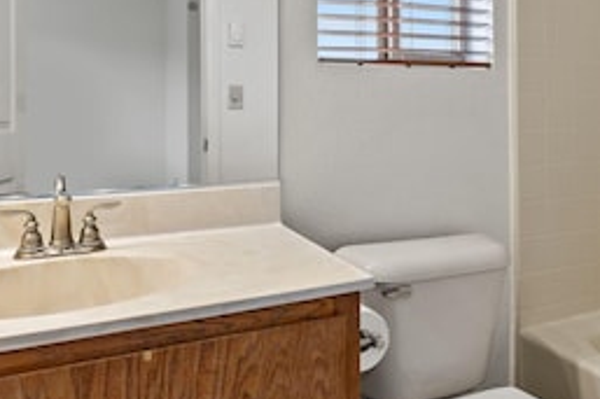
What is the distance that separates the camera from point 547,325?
6.45 feet

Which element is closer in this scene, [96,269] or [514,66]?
[96,269]

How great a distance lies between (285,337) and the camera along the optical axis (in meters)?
1.11

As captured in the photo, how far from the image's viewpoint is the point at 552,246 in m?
1.98

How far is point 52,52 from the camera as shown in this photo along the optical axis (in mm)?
1476

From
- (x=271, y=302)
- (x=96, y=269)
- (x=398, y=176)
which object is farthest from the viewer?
(x=398, y=176)

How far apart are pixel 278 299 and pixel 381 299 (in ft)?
1.77

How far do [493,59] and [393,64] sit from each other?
0.34 meters

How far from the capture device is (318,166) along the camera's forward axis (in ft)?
5.64

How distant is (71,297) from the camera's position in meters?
1.38

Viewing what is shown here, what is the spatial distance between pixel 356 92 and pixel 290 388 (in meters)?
0.87

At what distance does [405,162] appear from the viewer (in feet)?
5.90

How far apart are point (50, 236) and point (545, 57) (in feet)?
4.72

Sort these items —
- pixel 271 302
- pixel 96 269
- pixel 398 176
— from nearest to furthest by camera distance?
pixel 271 302 → pixel 96 269 → pixel 398 176

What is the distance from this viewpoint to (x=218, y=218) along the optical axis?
160 centimetres

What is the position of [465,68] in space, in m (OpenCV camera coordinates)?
(0.50, -0.39, 1.82)

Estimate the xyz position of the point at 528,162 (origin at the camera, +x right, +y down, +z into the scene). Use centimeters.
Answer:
(73, -12, 191)

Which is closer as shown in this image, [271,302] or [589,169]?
[271,302]

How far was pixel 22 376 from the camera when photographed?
99 centimetres

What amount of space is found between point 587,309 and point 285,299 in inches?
54.5

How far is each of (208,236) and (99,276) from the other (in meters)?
0.25

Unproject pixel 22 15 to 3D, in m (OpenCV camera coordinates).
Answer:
(-0.57, -0.40, 1.46)
